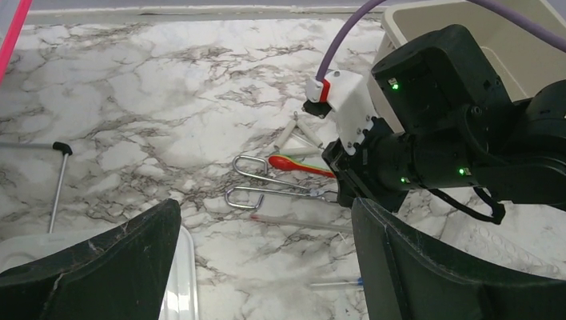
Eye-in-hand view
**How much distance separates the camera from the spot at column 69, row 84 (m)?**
0.498 metres

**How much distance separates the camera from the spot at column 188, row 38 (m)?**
0.572 metres

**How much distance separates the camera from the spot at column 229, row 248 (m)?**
0.424 metres

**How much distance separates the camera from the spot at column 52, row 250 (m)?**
0.374 metres

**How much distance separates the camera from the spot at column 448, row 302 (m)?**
0.067 metres

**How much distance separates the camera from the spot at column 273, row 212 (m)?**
0.454 metres

